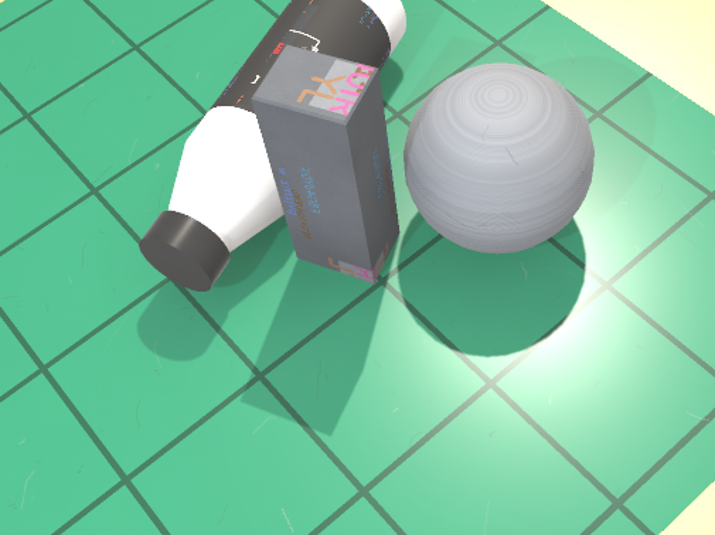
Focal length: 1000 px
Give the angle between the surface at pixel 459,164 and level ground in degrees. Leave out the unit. 49
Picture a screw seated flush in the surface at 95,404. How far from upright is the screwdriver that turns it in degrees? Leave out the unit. 0
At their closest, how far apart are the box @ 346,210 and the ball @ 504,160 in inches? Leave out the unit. 0.2
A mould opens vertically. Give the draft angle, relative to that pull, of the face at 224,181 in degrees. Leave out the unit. 61
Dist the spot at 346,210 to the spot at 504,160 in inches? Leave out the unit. 2.2
